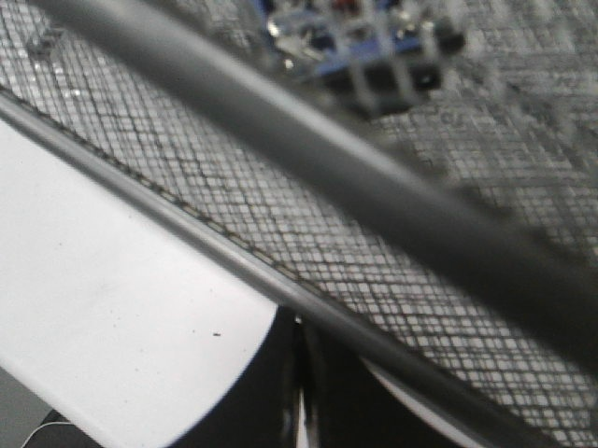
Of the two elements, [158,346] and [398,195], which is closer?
[398,195]

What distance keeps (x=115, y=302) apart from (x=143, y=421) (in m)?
0.049

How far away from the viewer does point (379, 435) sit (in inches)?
2.42

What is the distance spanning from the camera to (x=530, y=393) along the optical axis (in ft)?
0.597

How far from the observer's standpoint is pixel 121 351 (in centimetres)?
19.2

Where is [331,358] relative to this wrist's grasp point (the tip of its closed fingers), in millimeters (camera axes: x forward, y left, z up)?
(-32, -3, 5)

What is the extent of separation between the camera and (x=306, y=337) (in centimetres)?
9.3

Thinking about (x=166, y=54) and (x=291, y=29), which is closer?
(x=166, y=54)

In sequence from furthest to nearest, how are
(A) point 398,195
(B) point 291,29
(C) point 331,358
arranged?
(B) point 291,29 → (A) point 398,195 → (C) point 331,358

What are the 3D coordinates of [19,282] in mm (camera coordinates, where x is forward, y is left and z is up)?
(199, 119, -30)

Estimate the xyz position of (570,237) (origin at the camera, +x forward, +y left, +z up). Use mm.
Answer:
(168, -99, -9)

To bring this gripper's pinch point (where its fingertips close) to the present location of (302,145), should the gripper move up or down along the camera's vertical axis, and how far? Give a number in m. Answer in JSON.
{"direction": "up", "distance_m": 0.048}

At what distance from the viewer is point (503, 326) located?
7.44 inches

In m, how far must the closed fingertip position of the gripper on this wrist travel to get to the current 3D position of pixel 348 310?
0.042

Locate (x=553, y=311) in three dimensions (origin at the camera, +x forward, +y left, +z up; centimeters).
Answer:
(10.5, -5.8, -2.2)

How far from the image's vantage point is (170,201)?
0.661ft

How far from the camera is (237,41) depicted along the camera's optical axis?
0.112 m

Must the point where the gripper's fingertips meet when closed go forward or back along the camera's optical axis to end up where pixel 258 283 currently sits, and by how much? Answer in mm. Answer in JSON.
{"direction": "forward", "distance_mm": 73}

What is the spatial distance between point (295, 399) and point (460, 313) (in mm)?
133

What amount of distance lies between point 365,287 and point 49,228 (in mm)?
141

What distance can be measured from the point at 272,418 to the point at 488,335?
0.148 meters

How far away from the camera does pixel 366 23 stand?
0.172m

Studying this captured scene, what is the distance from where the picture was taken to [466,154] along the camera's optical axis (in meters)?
0.176

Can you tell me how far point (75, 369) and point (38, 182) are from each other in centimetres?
8.4

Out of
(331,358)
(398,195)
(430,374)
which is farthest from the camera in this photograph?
(430,374)

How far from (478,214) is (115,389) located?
6.28 inches
